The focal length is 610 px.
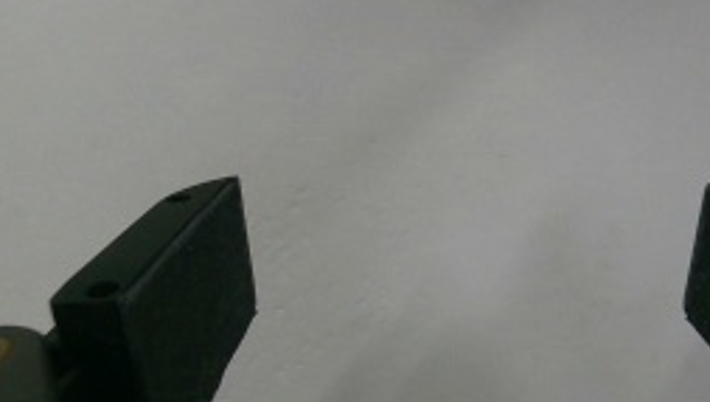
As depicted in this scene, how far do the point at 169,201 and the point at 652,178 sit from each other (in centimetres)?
11.9

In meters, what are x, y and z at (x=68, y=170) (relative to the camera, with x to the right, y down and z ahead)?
(-0.080, -0.008, 0.182)

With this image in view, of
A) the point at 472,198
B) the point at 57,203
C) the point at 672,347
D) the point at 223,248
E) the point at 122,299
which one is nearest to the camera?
the point at 122,299

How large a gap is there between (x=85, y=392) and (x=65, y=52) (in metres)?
0.161

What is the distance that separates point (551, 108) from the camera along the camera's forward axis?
16.7 cm

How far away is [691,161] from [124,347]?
142 millimetres

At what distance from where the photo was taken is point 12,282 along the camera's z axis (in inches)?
6.55

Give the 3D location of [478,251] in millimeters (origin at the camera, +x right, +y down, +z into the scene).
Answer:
(31, 13, 149)

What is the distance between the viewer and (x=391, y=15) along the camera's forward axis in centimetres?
19.5

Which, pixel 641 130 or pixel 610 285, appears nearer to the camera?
pixel 610 285

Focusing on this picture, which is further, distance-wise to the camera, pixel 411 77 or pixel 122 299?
pixel 411 77

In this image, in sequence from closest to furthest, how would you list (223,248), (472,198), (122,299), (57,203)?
(122,299) < (223,248) < (472,198) < (57,203)

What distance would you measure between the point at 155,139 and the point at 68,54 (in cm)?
4.9

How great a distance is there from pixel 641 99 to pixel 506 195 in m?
0.050

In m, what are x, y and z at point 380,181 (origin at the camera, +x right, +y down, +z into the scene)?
(0.007, -0.005, 0.164)

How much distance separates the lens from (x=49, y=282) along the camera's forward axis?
0.165m

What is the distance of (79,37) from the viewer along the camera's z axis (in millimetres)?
209

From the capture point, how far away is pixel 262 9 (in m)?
0.204

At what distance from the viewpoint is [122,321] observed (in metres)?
0.071

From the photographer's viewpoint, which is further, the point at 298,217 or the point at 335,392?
the point at 298,217

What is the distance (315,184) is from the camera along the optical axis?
0.167 m

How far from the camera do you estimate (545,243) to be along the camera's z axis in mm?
147

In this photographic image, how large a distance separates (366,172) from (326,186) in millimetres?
11
